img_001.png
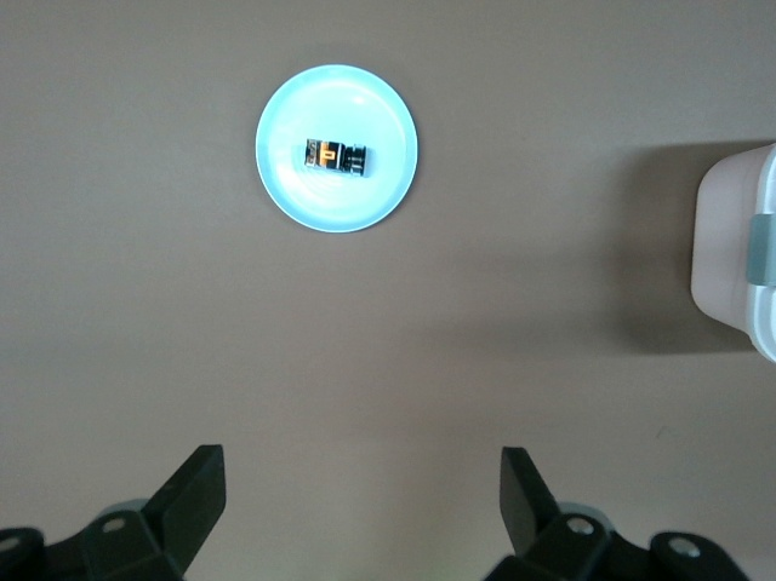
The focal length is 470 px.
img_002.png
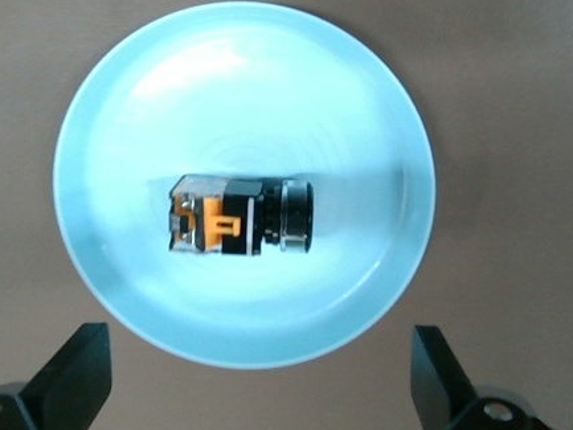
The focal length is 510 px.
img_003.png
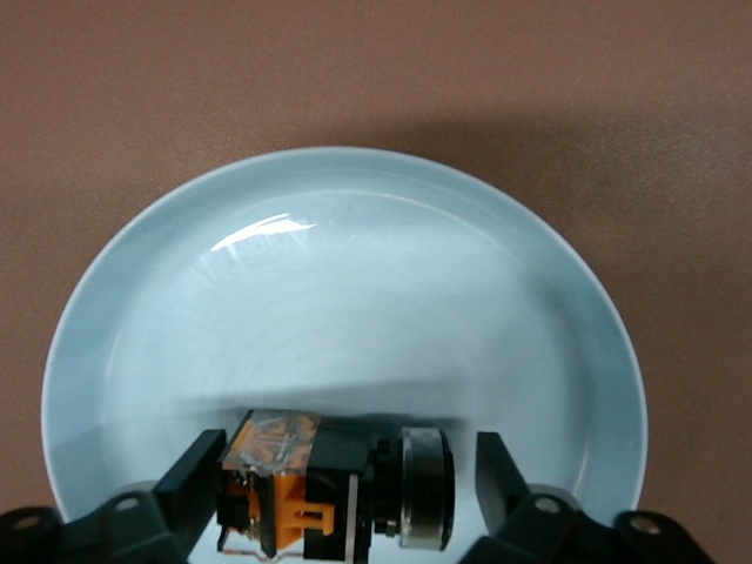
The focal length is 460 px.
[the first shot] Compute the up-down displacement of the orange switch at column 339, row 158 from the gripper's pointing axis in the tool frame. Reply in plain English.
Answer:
The tool-frame vertical offset from the gripper line to the orange switch at column 339, row 158 comes out to 183 millimeters up.
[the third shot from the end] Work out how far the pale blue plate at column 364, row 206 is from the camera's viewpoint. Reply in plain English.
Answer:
The estimated depth of the pale blue plate at column 364, row 206 from the camera is 559 millimeters.
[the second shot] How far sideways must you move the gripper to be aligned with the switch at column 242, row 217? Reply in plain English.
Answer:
Centering the tool tip on the switch at column 242, row 217 calls for a sideways translation of 12 millimeters to the left.
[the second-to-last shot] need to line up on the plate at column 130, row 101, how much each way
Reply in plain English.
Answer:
To face the plate at column 130, row 101 head-on, the hand should translate 69 millimeters to the left and 83 millimeters up.
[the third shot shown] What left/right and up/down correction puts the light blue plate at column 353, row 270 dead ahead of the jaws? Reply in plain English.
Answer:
The sideways and vertical offset from the gripper's axis to the light blue plate at column 353, row 270 is 2 millimeters to the right and 69 millimeters up.
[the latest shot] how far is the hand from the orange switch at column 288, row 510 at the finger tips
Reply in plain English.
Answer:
The gap between the jaw tips and the orange switch at column 288, row 510 is about 43 millimeters.
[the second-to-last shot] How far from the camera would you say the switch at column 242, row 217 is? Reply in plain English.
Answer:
The estimated depth of the switch at column 242, row 217 from the camera is 231 millimeters.
